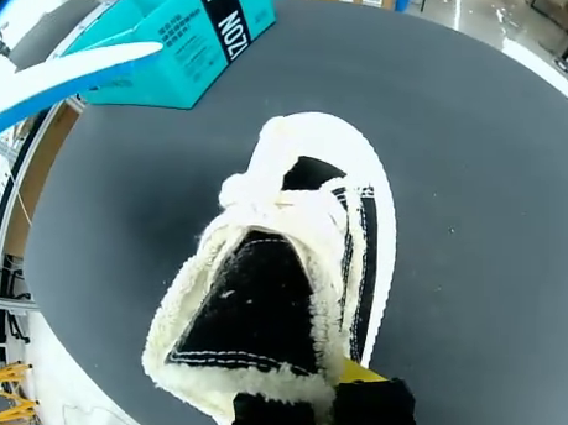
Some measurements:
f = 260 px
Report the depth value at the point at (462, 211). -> 20.0 cm
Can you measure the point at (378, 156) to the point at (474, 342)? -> 19.6 cm
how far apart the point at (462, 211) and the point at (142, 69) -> 37.2 cm
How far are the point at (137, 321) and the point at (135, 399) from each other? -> 9.4 cm
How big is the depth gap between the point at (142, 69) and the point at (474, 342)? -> 8.0 cm
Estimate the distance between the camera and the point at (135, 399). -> 19.9 cm
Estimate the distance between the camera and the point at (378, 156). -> 23.3 cm
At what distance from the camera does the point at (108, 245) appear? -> 26.7 cm
